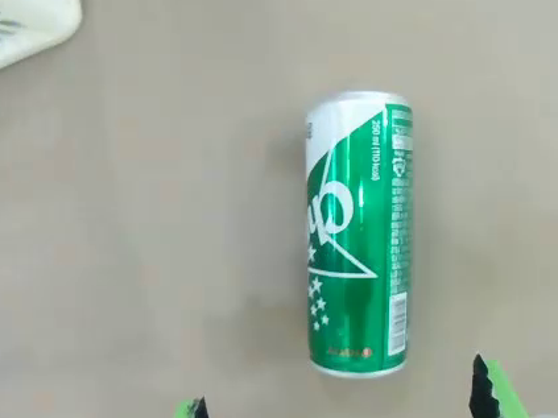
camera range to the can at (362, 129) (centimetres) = 20.5
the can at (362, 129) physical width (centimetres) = 4.8
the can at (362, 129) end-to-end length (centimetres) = 13.3
